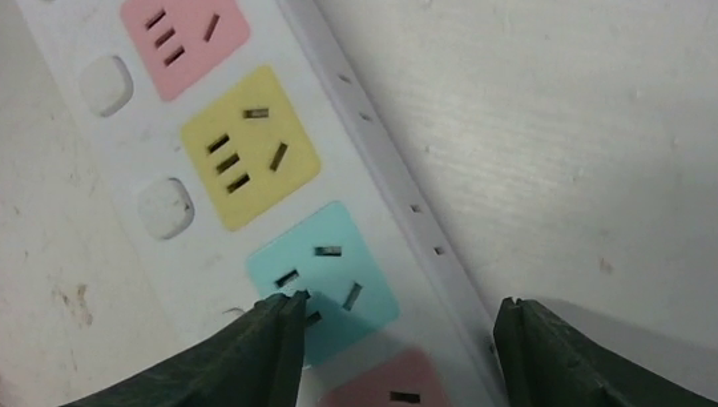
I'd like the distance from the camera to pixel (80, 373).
It's about 22.1 centimetres away.
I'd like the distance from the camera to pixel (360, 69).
It's about 18.0 centimetres away.
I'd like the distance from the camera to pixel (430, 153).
It's about 17.0 centimetres away.
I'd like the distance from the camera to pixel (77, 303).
It's about 22.2 centimetres away.
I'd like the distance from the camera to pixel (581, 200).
It's about 15.3 centimetres away.
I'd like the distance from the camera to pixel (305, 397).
It's about 15.0 centimetres away.
